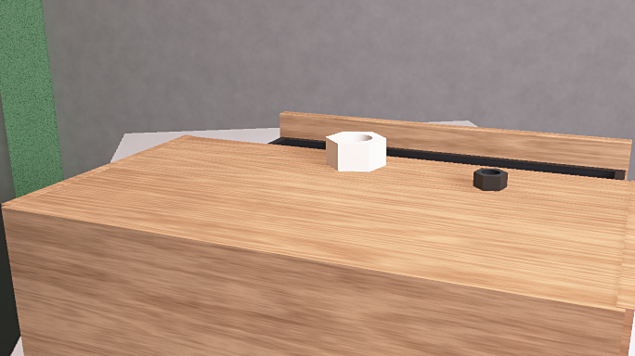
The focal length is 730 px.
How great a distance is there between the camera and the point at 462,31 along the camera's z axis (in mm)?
2844

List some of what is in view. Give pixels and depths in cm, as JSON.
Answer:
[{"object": "nut", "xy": [356, 152], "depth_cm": 51.7}]

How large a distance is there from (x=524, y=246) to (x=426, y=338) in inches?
3.01

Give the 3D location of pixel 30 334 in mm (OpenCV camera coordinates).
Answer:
(-188, 103, 473)

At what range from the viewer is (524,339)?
1.089 ft

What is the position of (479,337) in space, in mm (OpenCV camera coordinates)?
(77, 76, 341)

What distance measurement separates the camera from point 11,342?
90.65 inches

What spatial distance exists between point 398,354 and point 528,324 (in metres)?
0.068

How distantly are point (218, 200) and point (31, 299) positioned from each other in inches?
5.39

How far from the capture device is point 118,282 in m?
0.427

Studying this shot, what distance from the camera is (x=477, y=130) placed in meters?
0.690

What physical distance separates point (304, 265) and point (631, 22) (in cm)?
266.0

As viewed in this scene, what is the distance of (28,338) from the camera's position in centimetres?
47.5

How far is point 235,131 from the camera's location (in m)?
1.332

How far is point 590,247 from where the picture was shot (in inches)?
14.99
